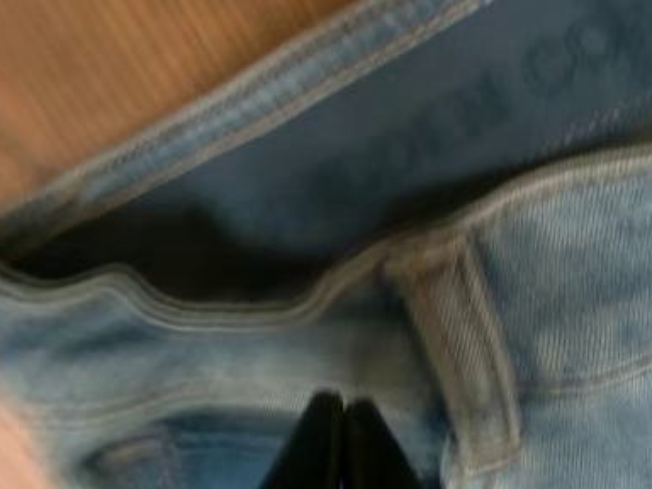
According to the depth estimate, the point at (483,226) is 12.0 cm from the camera.
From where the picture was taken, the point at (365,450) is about 7.2 cm away.
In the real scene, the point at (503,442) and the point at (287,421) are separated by 5.2 cm, point to point.
